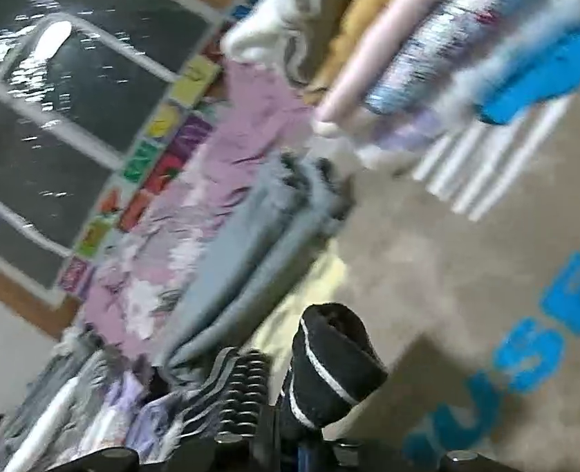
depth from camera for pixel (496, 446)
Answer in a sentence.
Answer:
The depth of pixel (496, 446) is 0.137m.
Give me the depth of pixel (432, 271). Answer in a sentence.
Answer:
The distance between the lens and pixel (432, 271) is 0.244m.
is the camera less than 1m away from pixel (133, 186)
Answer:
No
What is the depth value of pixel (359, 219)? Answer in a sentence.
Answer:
In camera coordinates, pixel (359, 219) has a depth of 0.397m.
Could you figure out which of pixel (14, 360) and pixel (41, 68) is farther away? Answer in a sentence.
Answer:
Given pixel (14, 360) and pixel (41, 68), the farther one from the lens is pixel (14, 360).
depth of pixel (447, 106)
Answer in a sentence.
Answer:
The distance from the camera to pixel (447, 106) comes out to 0.314m.
